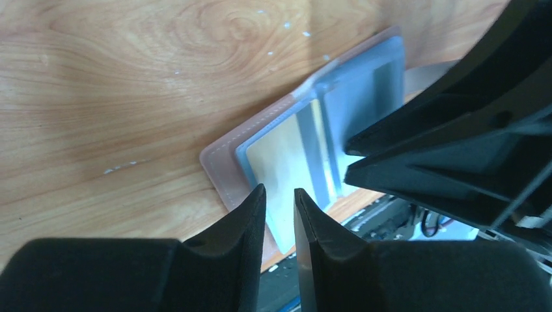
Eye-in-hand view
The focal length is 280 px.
Depth to the point at x=496, y=142, please. [millimetres] Digits only. 132
What is the distance between the point at x=496, y=142 and the point at x=179, y=26, measured point to point in millimetres? Digits only. 151
Of the point at x=79, y=246 and the point at x=279, y=97, which lies nearer to the camera? point at x=79, y=246
How far does the point at x=14, y=73 lie from the point of view of this shot in millimetres? Digits only. 88
